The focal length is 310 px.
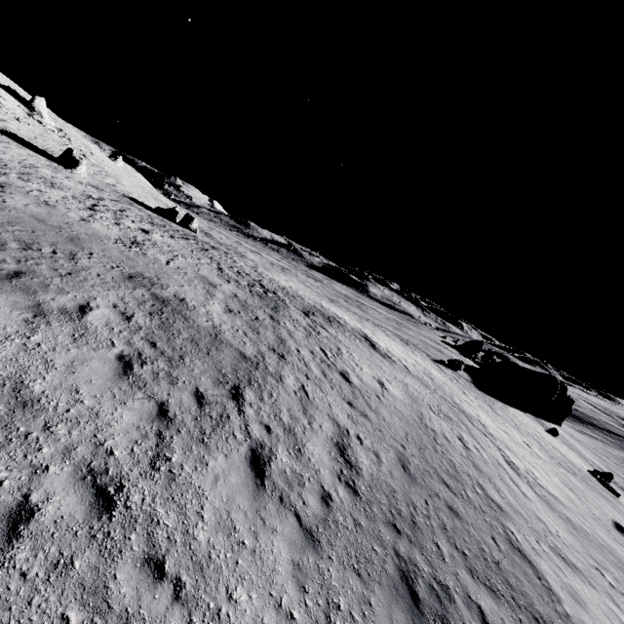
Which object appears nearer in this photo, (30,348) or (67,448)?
(67,448)

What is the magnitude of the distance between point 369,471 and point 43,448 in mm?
7934

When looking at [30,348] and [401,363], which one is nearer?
[30,348]

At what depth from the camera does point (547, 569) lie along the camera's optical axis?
9875mm

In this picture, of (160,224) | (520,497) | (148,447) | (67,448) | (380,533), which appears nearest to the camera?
(67,448)

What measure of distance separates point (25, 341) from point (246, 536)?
613 centimetres

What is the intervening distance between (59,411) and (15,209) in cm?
1173

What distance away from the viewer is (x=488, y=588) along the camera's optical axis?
25.8 ft

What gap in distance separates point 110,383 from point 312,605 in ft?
19.6

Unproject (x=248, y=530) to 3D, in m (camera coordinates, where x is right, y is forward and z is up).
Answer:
(-1.21, 5.92, -4.15)

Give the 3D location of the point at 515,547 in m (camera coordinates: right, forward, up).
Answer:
(6.49, 9.95, -7.51)

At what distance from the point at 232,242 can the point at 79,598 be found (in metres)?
69.5

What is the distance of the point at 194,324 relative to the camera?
11.4 m

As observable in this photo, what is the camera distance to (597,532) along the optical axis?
16719mm

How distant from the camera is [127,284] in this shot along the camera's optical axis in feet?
37.6

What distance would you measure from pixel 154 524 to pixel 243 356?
6.32 m

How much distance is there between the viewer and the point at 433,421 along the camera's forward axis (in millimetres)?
16188

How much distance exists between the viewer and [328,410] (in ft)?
36.2

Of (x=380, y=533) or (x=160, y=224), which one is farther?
(x=160, y=224)

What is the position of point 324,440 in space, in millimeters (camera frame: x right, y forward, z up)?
(372, 9523, -3914)

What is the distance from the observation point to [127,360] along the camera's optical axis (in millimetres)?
8000

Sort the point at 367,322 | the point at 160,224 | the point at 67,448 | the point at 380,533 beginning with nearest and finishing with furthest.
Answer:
the point at 67,448 → the point at 380,533 → the point at 160,224 → the point at 367,322

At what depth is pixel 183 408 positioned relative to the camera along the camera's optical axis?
7637mm
